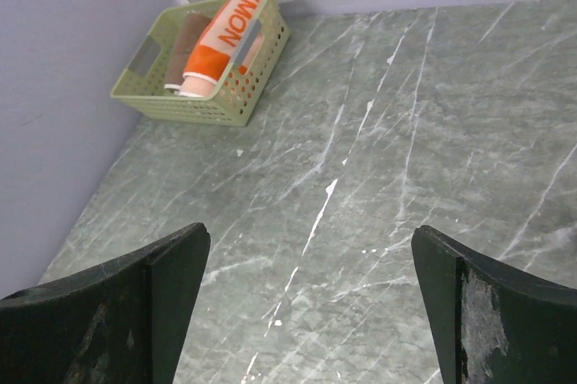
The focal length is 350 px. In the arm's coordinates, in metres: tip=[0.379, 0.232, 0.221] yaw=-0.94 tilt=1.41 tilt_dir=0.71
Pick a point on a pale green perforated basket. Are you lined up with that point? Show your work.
Pale green perforated basket: at (225, 110)
Spot straight below the gripper: (421, 314)
Offset right in the image ≈ -0.227 m
Offset up in the image ≈ 0.290 m
Image right, in the arm's axes = (cos(yaw), sin(yaw)) = (cos(-0.94), sin(-0.94)) = (0.590, -0.808)
Image up, in the arm's axes = (-sin(yaw), cos(yaw)) = (0.808, 0.590)
Move = offset right · image right + offset up · image up = -0.227 · (0.590, -0.808) + 0.290 · (0.808, 0.590) = (0.100, 0.355) m
Goal = tip + move = (0.379, 0.232) + (0.100, 0.355) = (0.479, 0.587) m
Distance to move = √(0.100² + 0.355²) = 0.369 m
Lined up (within 0.02 m)? 0.369 ≥ 0.02, so no
